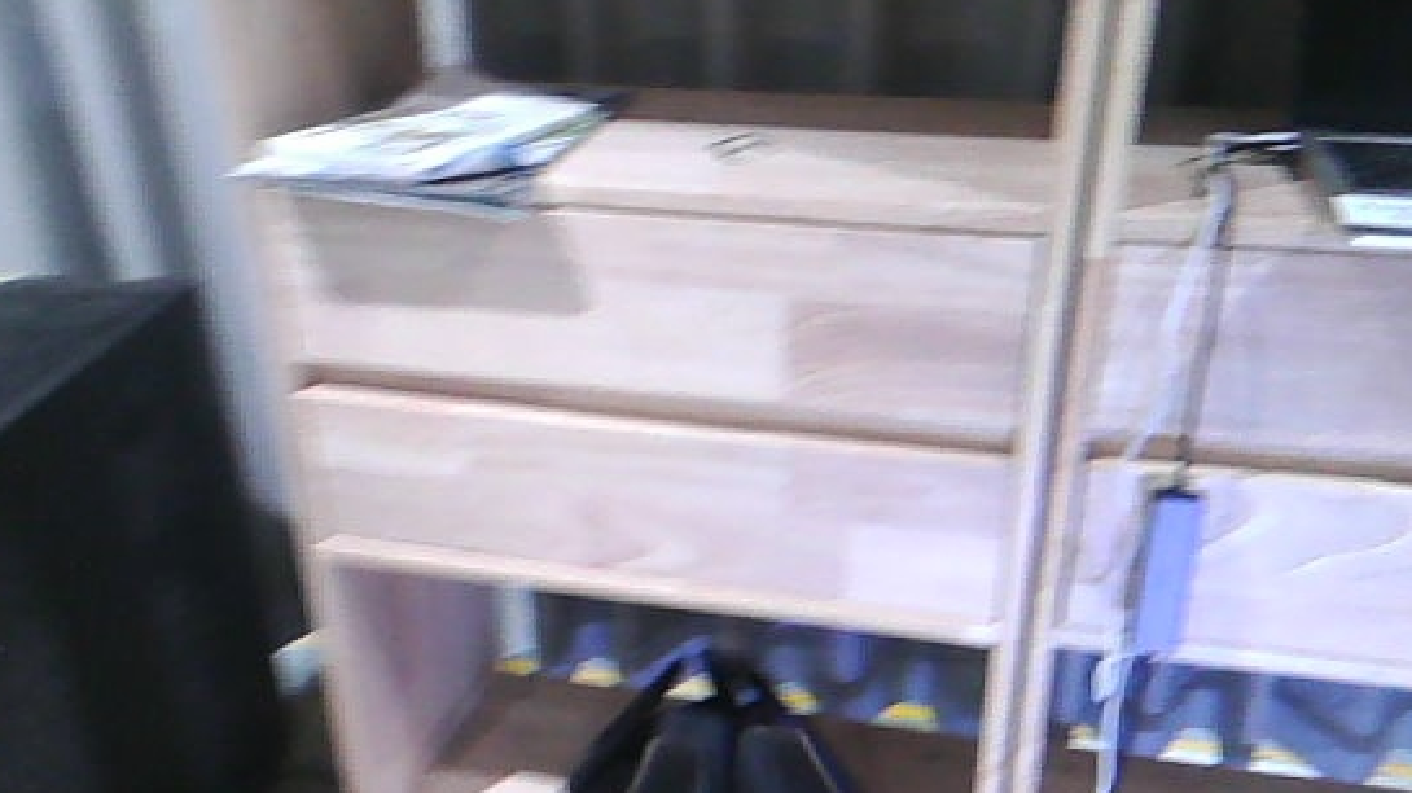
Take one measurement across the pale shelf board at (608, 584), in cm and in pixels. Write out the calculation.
Physical span ≈ 56.0 cm
Opposite edges: (314, 547), (998, 634)
Span in the image = √((998 − 314)² + (634 − 547)²) = 690 px
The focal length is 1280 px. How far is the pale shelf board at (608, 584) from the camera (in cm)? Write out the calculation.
Depth = focal length × physical span / span in the image = 1280 × 56.0 / 690 = 103.9 cm
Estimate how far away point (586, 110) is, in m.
1.002
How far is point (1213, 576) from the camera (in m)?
0.883
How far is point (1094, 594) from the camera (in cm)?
91.4
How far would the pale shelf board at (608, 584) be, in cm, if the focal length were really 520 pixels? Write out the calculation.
Depth = focal length × physical span / span in the image = 520 × 56.0 / 690 = 42.2 cm
